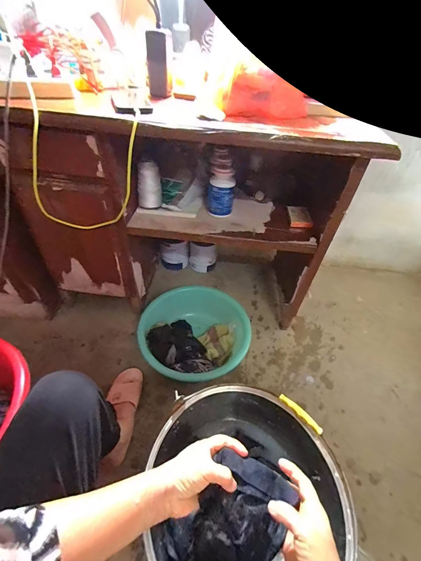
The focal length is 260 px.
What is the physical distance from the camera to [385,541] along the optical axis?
1.904ft

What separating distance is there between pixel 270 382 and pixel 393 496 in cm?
38.2

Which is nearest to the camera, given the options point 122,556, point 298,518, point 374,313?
point 298,518

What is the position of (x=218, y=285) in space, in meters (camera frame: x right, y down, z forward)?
(0.036, 0.024, 1.131)

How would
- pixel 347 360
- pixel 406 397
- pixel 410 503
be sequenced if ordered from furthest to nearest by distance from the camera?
1. pixel 347 360
2. pixel 406 397
3. pixel 410 503

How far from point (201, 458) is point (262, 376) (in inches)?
20.65

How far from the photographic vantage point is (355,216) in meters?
1.044

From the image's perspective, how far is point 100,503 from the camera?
0.303 m

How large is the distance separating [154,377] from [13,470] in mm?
532

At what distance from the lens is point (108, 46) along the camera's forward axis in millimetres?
694

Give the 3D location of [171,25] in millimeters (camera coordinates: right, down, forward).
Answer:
(-120, -774, 790)

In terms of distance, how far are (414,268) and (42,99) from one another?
1.479 metres

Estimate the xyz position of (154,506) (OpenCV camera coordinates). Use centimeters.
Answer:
(-6.8, 27.6, 31.8)

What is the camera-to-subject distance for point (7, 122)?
0.541 m

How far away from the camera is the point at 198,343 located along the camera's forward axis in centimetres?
82.3

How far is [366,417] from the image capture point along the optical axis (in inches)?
29.86

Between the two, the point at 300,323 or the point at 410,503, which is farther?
the point at 300,323

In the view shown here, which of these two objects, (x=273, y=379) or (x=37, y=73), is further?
(x=273, y=379)

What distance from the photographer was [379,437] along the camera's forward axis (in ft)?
2.380

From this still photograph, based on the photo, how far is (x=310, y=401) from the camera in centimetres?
80.5

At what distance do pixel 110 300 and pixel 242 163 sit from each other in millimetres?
719

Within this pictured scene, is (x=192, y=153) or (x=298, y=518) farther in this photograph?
(x=192, y=153)

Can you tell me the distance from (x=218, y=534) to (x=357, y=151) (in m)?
0.652
